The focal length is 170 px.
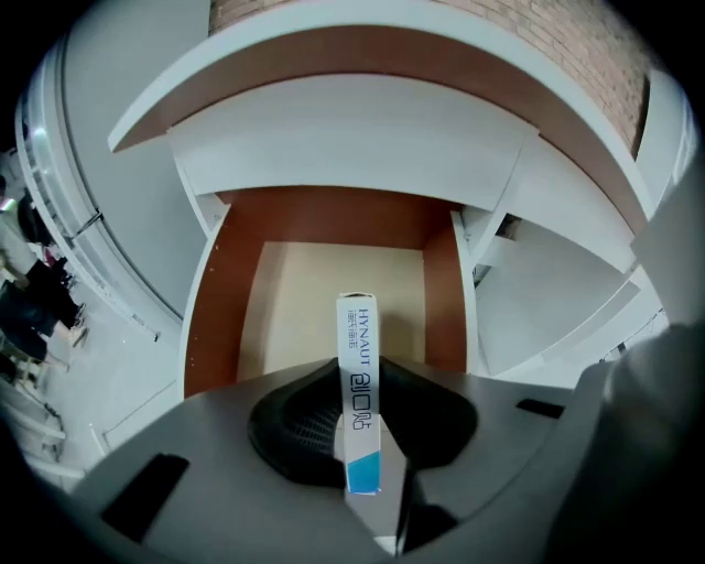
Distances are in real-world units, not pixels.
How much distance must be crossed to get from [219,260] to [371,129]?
0.22 metres

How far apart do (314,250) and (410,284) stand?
16.3 centimetres

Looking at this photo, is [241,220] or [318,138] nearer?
[318,138]

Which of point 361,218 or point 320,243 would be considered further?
point 320,243

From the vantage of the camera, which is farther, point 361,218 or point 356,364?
point 361,218

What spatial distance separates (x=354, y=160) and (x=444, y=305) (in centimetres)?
16.3

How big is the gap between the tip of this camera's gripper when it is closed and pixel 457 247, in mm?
132

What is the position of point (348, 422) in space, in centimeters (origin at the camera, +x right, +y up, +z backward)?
(-0.4, -9.0, -8.5)

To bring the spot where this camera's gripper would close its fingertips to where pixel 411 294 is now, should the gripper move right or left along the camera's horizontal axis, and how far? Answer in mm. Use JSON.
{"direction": "right", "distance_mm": 74}

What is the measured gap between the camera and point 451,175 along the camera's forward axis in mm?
99

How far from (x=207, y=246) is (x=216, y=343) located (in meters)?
0.13

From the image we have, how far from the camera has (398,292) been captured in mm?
235

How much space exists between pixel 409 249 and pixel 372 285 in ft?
0.28

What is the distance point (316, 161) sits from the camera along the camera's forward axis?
0.11m

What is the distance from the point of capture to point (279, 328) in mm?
229

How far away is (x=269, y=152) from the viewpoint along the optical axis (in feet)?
0.34

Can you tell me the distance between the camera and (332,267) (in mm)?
259

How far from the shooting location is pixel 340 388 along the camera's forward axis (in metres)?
0.09

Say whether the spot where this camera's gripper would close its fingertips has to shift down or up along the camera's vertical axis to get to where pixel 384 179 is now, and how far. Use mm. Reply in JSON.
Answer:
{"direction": "up", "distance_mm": 131}

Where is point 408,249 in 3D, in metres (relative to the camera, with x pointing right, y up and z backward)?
(0.087, 0.049, -0.260)

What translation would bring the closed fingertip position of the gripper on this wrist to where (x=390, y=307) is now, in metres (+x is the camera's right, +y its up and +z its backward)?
(0.043, 0.014, -0.118)

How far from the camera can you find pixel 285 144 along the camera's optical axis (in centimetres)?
9.9

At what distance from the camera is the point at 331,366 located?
84 mm

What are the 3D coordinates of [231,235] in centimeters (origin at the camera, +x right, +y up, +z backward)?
(-17.2, 6.3, -19.9)

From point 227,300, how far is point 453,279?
0.927 ft
